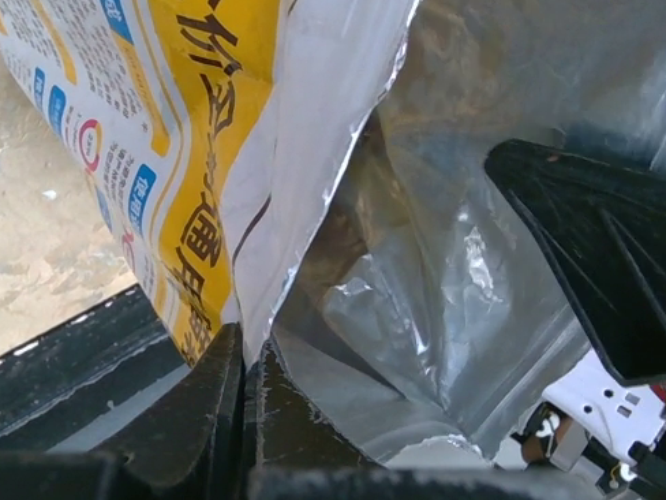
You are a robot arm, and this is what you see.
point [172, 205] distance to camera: 6.3 inches
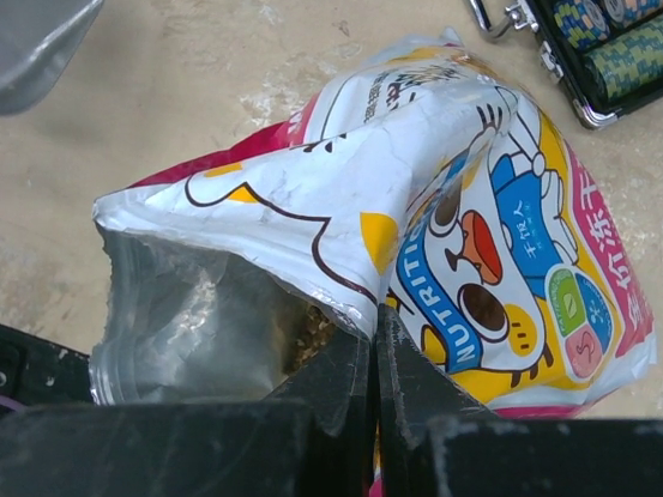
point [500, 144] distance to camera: 8.3 inches
